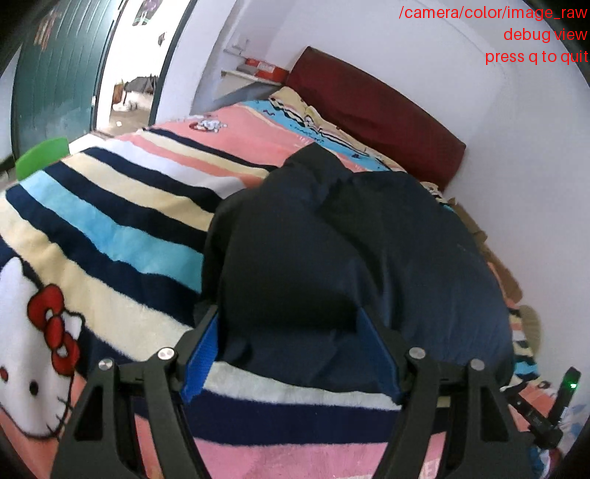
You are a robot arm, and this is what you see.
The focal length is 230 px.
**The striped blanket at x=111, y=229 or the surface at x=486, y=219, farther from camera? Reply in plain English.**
Farther: the surface at x=486, y=219

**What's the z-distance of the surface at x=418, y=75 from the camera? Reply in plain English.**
Maybe 1119 mm.

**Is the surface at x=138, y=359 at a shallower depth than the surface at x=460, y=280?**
yes

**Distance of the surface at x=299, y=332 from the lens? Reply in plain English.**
Roughly 115 mm.

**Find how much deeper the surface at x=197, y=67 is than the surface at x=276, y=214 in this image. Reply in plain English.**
That's about 675 mm.

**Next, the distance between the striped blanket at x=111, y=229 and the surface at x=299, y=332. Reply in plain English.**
My estimate is 233 mm.

